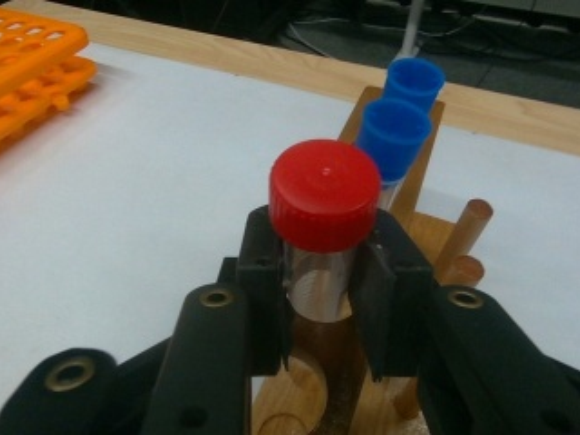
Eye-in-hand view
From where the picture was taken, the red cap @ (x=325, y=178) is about 0.08 meters away.
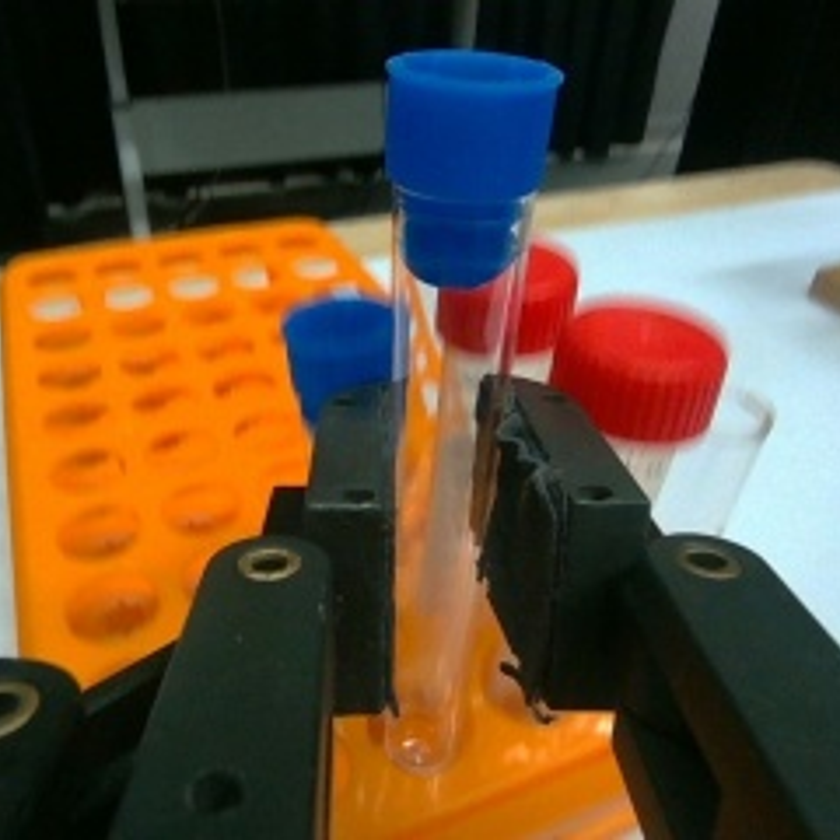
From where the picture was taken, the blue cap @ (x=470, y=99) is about 0.06 meters away.
